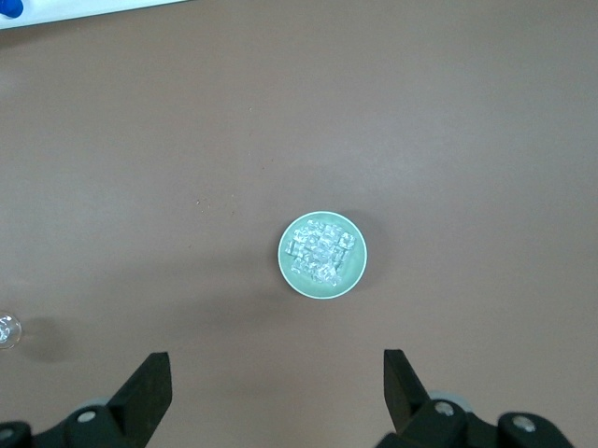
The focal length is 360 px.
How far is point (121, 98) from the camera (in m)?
0.608
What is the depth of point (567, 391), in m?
0.590
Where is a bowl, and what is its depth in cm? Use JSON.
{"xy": [283, 269], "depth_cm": 56.8}
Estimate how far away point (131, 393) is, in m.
0.115
